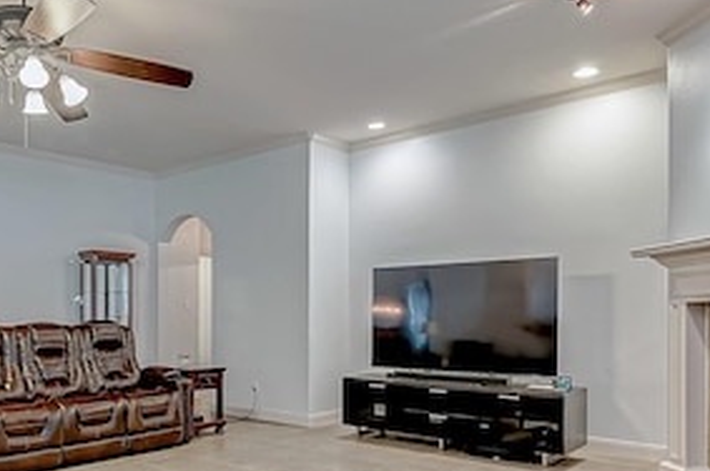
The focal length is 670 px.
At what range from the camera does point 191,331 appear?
8531 mm

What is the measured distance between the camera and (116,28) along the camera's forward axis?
4.24 m

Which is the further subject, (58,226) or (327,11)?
(58,226)

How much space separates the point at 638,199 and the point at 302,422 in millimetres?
3578

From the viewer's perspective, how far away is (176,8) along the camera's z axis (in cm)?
406

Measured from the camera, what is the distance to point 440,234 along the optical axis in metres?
6.74

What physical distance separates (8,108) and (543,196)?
186 inches

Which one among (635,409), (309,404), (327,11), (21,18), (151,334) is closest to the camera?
(21,18)

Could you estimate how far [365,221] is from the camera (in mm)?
7317

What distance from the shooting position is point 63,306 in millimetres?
7256

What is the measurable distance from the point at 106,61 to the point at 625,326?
173 inches

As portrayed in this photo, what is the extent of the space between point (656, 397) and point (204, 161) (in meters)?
5.18

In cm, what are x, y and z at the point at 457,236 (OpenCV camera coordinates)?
(90, 5, 664)

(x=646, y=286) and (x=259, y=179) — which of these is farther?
(x=259, y=179)

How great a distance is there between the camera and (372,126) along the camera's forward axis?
6889mm

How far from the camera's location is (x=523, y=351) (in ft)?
19.4

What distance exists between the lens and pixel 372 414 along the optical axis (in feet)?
20.3

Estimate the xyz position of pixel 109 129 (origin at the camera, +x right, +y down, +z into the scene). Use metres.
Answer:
(-2.44, -1.05, 6.43)

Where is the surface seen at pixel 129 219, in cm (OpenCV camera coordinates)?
(-287, -21, 814)

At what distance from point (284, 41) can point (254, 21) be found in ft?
1.22

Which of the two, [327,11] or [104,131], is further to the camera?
[104,131]

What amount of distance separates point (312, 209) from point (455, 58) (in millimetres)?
2360

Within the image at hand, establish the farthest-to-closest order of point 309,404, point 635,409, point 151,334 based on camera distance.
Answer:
point 151,334
point 309,404
point 635,409
